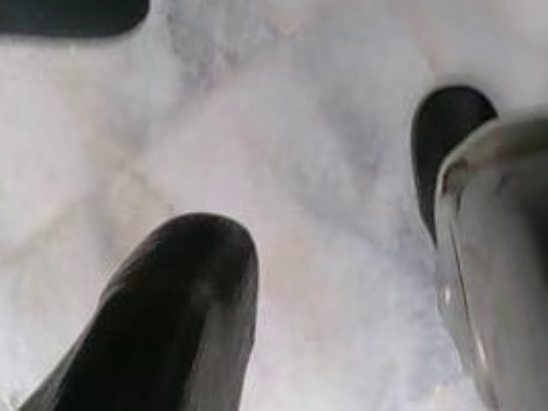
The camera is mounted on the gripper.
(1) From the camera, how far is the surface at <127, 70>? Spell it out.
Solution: Sixty-three centimetres
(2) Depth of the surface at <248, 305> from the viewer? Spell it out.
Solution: Eleven centimetres
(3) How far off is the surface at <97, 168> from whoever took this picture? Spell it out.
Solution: Sixty-five centimetres
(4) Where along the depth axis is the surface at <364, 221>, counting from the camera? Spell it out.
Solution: Sixty-two centimetres
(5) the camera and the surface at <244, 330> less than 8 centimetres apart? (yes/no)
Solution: No
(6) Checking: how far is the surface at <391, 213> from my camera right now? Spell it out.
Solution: Sixty-two centimetres
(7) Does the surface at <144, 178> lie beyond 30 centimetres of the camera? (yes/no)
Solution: Yes
